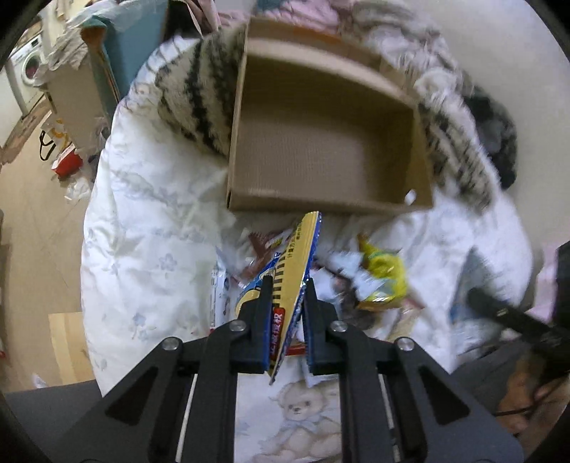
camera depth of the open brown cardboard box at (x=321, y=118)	13 inches
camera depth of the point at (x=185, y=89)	10 inches
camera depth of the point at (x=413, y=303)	11 inches
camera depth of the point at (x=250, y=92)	11 inches
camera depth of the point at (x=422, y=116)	14 inches
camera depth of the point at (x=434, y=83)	18 inches
